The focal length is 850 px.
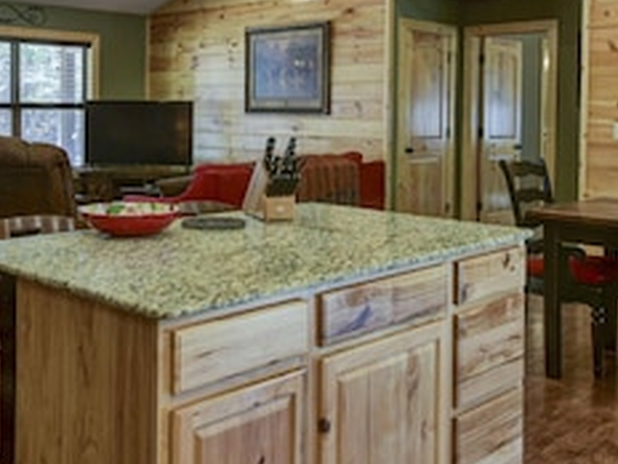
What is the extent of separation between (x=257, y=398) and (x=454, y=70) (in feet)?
21.8

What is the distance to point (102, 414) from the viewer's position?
1.80m

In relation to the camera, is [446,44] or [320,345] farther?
[446,44]

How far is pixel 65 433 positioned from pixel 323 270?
69 centimetres

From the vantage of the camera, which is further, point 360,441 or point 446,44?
point 446,44

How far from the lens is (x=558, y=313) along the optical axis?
4.11 metres

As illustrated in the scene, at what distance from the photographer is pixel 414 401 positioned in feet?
7.88

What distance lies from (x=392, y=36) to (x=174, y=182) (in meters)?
2.21

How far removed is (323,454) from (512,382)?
97 centimetres

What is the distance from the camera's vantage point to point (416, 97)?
755 cm

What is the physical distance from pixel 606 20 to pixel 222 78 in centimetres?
394

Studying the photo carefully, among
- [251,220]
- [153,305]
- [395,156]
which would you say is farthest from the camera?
[395,156]

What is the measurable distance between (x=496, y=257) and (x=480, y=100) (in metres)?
5.83

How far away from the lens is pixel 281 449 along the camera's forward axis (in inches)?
78.5

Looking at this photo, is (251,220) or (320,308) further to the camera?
(251,220)

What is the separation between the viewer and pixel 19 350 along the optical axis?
2.00 meters

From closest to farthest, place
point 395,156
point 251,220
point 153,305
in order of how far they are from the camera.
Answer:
point 153,305 < point 251,220 < point 395,156

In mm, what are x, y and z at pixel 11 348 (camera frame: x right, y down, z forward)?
(-708, 270, 2018)

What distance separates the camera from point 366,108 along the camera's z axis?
735 cm

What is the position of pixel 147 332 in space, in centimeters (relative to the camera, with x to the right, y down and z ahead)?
(-32, 19, 168)

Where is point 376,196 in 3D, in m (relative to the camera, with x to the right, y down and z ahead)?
(0.54, -0.31, 7.04)

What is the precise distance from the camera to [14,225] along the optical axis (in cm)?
279

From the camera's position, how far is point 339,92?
24.6 ft
